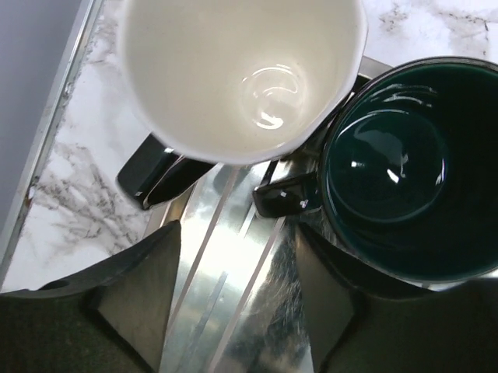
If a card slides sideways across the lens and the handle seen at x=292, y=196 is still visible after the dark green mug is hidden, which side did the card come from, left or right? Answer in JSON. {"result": "right"}
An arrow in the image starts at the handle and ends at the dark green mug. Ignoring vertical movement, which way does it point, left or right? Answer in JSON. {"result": "right"}
